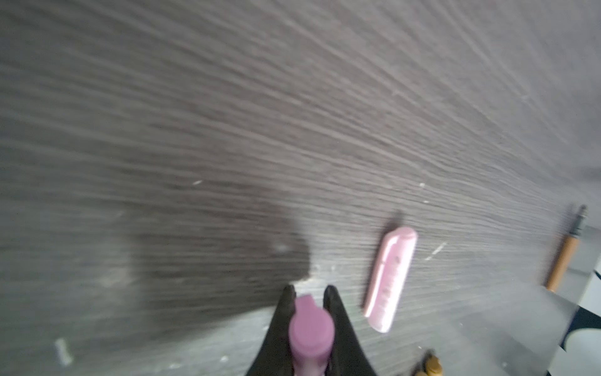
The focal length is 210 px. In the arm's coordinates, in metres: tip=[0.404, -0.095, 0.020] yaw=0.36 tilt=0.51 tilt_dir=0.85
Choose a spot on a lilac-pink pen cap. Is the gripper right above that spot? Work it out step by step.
Lilac-pink pen cap: pixel (310, 325)
Spot straight below the gripper: (298, 288)
Gap right in the image ≈ -0.012 m (measured in the arm's xy plane; from this camera angle, the point appears right of the landing spot)
Gap up in the image ≈ 0.019 m (measured in the arm's xy plane; from this camera angle, the point appears below the landing spot)
Image right, in the arm's axes = (cos(yaw), sin(yaw)) = (cos(0.36), sin(0.36)) = (0.936, 0.352)
Image up, in the arm's axes = (-sin(yaw), cos(yaw)) = (-0.352, 0.936)
Move = gap right × image right + gap up × image up = -0.012 × (0.936, 0.352) + 0.019 × (-0.352, 0.936) = (-0.018, 0.014) m
Goal = tip + move = (0.404, -0.095) + (-0.018, 0.014) = (0.386, -0.081) m
Distance to move = √((-0.018)² + 0.014²) = 0.023 m
Lined up (within 0.02 m)? 0.023 ≥ 0.02, so no
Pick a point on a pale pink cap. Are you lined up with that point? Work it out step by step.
Pale pink cap: pixel (390, 279)
Spot straight below the gripper: (298, 288)
Gap right in the image ≈ 0.051 m
Gap up in the image ≈ -0.006 m (measured in the arm's xy plane; from this camera angle, the point appears above the landing spot)
Image right, in the arm's axes = (cos(yaw), sin(yaw)) = (cos(0.36), sin(0.36)) = (0.936, 0.352)
Image up, in the arm's axes = (-sin(yaw), cos(yaw)) = (-0.352, 0.936)
Move = gap right × image right + gap up × image up = 0.051 × (0.936, 0.352) + (-0.006) × (-0.352, 0.936) = (0.050, 0.012) m
Goal = tip + move = (0.404, -0.095) + (0.050, 0.012) = (0.454, -0.083) m
Distance to move = √(0.050² + 0.012²) = 0.051 m
Lined up (within 0.02 m)? 0.051 ≥ 0.02, so no
